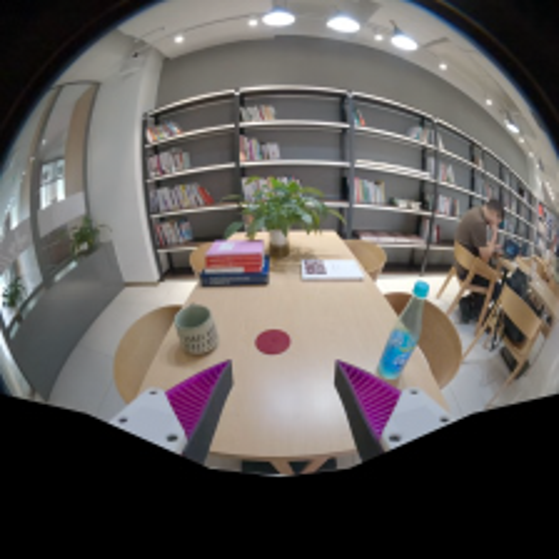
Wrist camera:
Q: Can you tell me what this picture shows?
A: A two-fingered gripper reaches toward a wooden table holding everyday items, in a library-like room lined with bookshelves.
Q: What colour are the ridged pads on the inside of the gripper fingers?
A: Purple-magenta
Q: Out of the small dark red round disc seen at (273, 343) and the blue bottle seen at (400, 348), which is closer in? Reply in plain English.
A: Going with the blue bottle.
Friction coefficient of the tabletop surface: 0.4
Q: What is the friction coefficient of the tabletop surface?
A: The tabletop surface has a friction coefficient of 0.4.
